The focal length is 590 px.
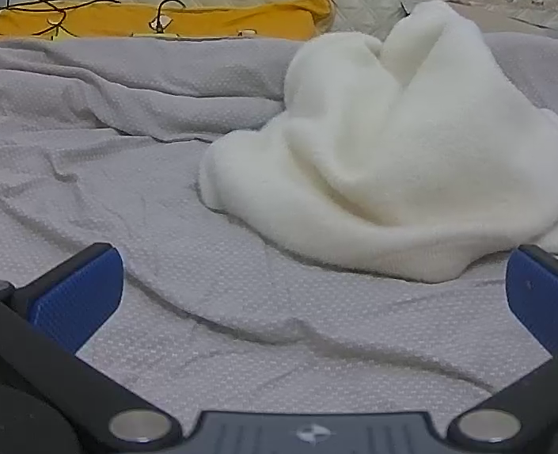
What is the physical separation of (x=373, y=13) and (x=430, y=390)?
883 mm

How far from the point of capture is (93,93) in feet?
2.39

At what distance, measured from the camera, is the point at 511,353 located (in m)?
0.40

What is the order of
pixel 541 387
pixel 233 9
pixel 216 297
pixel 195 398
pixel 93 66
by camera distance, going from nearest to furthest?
pixel 541 387, pixel 195 398, pixel 216 297, pixel 93 66, pixel 233 9

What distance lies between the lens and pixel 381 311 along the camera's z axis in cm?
43.5

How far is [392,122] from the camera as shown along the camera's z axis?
0.55 meters

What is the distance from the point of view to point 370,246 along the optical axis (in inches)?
19.22

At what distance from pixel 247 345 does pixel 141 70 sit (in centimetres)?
49.1

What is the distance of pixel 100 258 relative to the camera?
0.421 ft

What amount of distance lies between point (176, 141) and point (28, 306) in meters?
0.63

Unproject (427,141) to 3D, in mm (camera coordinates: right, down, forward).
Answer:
(132, -74, 511)

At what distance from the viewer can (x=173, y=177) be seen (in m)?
0.64

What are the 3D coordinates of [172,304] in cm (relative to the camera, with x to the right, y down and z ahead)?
(-8.0, 6.0, 44.7)

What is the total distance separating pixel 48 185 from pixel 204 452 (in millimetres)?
592

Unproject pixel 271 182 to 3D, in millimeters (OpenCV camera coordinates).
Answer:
(-7, -41, 556)

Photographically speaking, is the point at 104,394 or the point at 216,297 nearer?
the point at 104,394

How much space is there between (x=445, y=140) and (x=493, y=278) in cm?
13.0

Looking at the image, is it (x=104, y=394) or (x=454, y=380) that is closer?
(x=104, y=394)

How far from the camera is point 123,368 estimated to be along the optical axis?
1.250 feet

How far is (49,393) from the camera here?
0.233 feet

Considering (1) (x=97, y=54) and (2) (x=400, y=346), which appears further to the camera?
(1) (x=97, y=54)

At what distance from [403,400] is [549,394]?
0.31 meters

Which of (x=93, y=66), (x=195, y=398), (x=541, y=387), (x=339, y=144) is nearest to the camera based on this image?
(x=541, y=387)
